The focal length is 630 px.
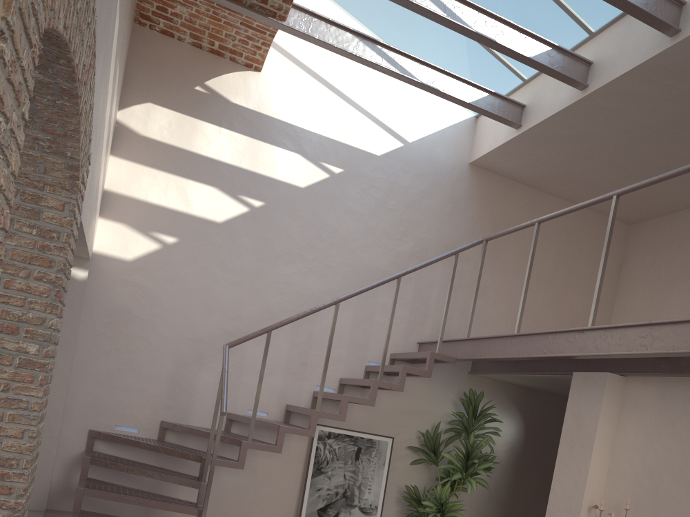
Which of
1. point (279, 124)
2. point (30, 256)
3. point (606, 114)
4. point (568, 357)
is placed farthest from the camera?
point (279, 124)

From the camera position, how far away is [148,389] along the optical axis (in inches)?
226

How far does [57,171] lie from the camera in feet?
11.6

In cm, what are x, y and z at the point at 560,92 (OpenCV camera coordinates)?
(189, -140, 598)

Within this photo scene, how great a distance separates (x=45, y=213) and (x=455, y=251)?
3598 millimetres

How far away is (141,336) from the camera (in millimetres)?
5819

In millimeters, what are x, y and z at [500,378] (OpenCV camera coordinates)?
(1713, 1286, 6759)

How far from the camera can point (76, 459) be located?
544cm

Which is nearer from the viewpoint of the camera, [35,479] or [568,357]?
[568,357]

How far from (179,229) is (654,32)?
4.14 meters

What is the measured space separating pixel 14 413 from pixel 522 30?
4.58m

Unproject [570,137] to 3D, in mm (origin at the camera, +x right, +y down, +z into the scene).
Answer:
(2111, -1093, 6296)

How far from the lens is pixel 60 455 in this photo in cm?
540

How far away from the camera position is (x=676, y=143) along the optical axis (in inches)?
236

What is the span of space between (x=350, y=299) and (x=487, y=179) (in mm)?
2129

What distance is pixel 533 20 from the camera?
234 inches

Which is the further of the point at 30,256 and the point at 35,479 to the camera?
the point at 35,479

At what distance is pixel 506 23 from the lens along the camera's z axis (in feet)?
17.8

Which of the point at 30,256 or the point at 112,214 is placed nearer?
the point at 30,256

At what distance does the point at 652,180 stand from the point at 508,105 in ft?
7.94

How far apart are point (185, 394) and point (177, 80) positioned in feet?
9.33

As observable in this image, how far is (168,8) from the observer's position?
614cm

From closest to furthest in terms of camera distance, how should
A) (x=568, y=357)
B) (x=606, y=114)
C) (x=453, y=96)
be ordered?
(x=568, y=357), (x=606, y=114), (x=453, y=96)
